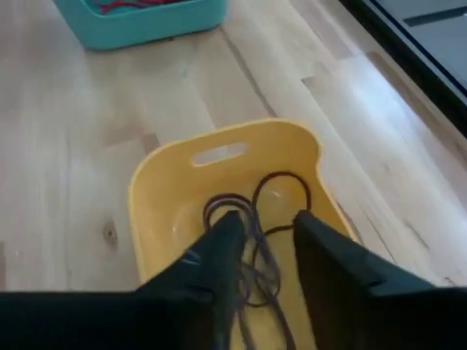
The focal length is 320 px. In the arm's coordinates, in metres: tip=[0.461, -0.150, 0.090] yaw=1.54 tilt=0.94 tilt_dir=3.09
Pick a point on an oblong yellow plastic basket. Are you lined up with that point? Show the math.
Oblong yellow plastic basket: at (166, 185)
Going straight down, the gripper lands at: (255, 287)
Error right in the image ≈ -0.051 m
Error up in the image ≈ 0.045 m
Image right, in the arm's axes = (cos(yaw), sin(yaw)) = (cos(1.54), sin(1.54)) = (0.031, 1.000)
Image up, in the arm's axes = (-sin(yaw), cos(yaw)) = (-1.000, 0.031)
Move = error right · image right + error up · image up = -0.051 · (0.031, 1.000) + 0.045 · (-1.000, 0.031) = (-0.047, -0.050) m
New position = tip + move = (0.461, -0.150) + (-0.047, -0.050) = (0.414, -0.200) m
Distance to move = √((-0.047)² + (-0.050)²) = 0.069 m
Lined up (within 0.02 m)? 0.069 ≥ 0.02, so no
